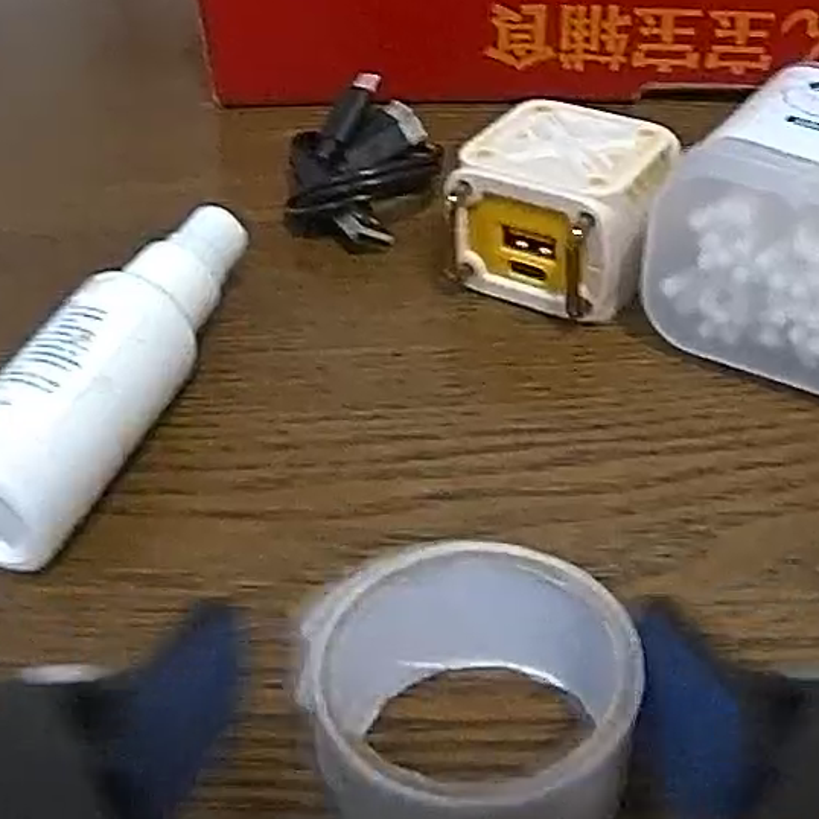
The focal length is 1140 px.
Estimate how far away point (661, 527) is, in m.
0.201
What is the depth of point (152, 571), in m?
0.197
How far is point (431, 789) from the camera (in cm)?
12.9
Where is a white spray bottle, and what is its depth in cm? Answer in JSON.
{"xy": [82, 378], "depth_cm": 19.9}
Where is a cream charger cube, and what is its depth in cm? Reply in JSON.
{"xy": [562, 226], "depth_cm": 24.0}
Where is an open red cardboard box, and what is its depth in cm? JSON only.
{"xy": [691, 12], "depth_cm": 32.3}
